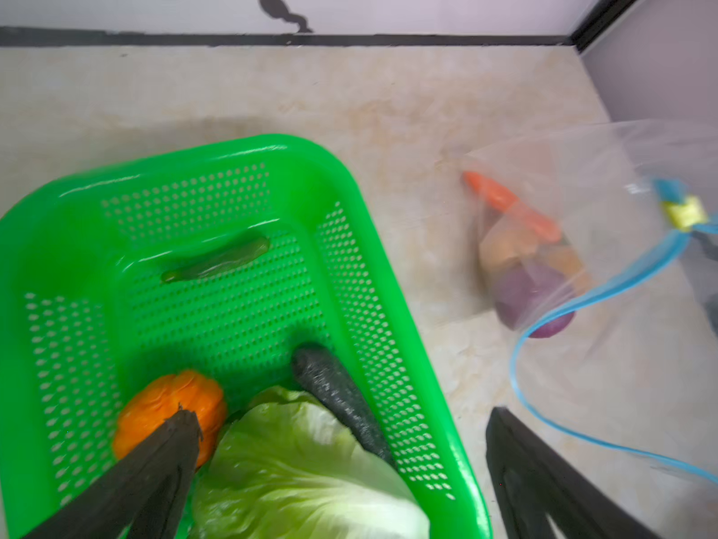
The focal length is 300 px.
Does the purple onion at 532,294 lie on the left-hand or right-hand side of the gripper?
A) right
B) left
A
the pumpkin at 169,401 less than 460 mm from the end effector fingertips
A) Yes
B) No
A
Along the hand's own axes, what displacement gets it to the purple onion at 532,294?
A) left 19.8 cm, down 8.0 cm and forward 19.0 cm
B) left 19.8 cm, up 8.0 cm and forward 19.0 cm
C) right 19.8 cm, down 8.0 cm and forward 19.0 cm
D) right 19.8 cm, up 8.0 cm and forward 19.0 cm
C
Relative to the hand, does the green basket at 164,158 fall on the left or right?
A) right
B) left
B
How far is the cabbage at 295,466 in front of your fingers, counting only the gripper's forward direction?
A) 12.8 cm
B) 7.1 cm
B
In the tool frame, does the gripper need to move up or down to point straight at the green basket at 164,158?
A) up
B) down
A
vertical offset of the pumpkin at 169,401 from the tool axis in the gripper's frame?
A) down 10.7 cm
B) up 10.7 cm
A
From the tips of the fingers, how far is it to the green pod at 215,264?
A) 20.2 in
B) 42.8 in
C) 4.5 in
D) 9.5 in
D
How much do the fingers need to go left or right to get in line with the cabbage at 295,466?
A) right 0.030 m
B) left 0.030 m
B
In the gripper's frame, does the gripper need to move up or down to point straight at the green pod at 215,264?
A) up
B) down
B
